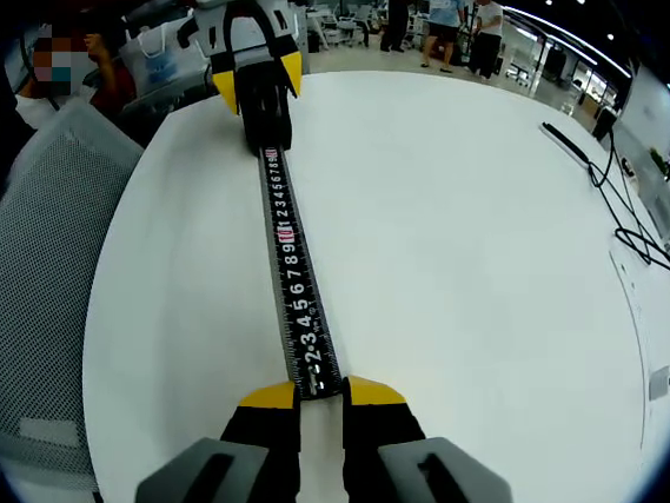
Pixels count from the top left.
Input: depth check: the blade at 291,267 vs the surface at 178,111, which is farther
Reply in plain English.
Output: From the camera's viewpoint, the farther of the blade at 291,267 and the surface at 178,111 is the surface at 178,111.
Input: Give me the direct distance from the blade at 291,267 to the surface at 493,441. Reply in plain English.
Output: The Euclidean distance from the blade at 291,267 to the surface at 493,441 measures 17.3 centimetres.
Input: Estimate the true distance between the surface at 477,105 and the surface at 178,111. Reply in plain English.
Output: The direct distance between the surface at 477,105 and the surface at 178,111 works out to 53.0 centimetres.
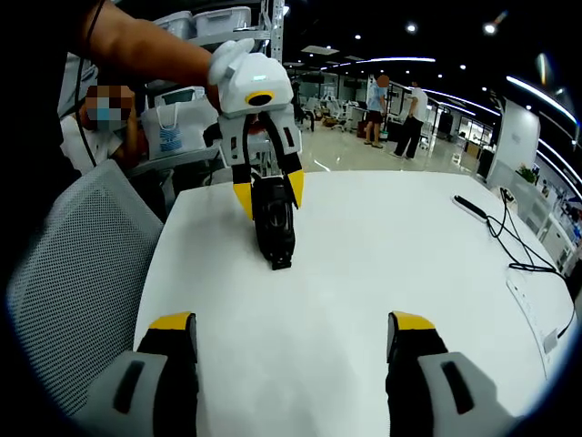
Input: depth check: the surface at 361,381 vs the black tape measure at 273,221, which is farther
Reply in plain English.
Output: From the camera's viewpoint, the farther of the surface at 361,381 and the black tape measure at 273,221 is the black tape measure at 273,221.
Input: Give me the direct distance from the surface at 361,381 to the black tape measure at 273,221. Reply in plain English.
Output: The Euclidean distance from the surface at 361,381 to the black tape measure at 273,221 measures 19.3 centimetres.
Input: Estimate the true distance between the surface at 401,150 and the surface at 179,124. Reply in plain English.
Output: The direct distance between the surface at 401,150 and the surface at 179,124 works out to 376.0 centimetres.
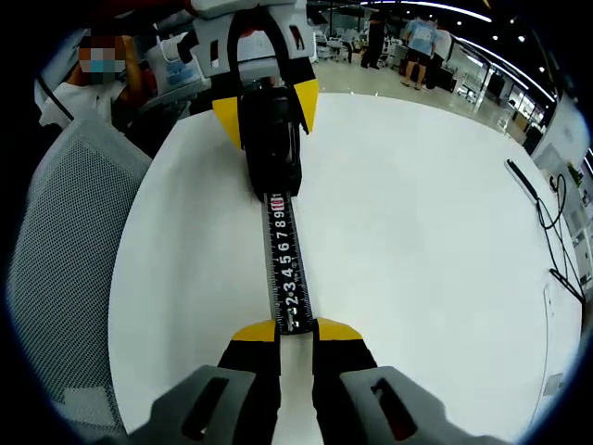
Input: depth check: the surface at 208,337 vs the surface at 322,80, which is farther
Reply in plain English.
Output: From the camera's viewpoint, the farther of the surface at 208,337 and the surface at 322,80 is the surface at 322,80.
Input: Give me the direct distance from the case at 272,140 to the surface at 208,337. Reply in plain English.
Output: The Euclidean distance from the case at 272,140 to the surface at 208,337 measures 15.8 centimetres.
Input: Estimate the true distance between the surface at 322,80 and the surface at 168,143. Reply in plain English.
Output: The direct distance between the surface at 322,80 and the surface at 168,143 works out to 282.4 centimetres.
